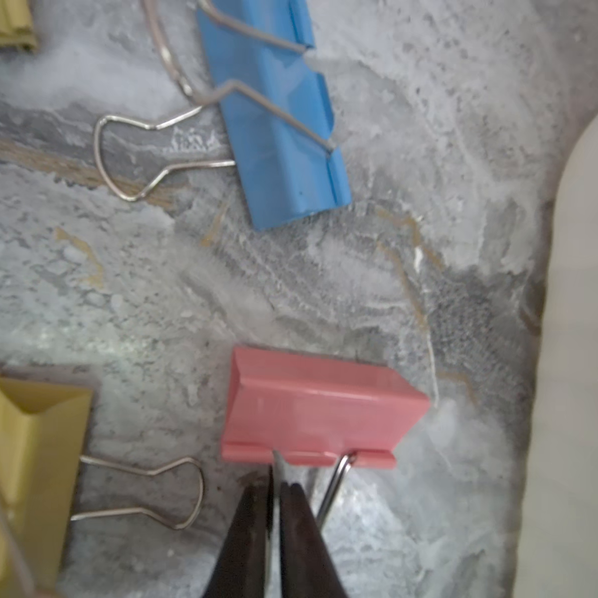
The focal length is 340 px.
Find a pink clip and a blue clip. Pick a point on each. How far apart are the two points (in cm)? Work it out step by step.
Pink clip: at (312, 407), depth ~ 8.3 cm
Blue clip: at (292, 173), depth ~ 7.5 cm
Offset across the image ~ 5.2 cm
Depth offset = 8.3 - 7.5 = 0.8 cm
Straight-line distance = sqrt(offset across the image**2 + depth offset**2) = sqrt(5.2**2 + 0.8**2) = 5.3 cm
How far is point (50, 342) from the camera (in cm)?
8.2
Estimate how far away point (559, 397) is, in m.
0.10
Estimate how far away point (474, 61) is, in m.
0.10
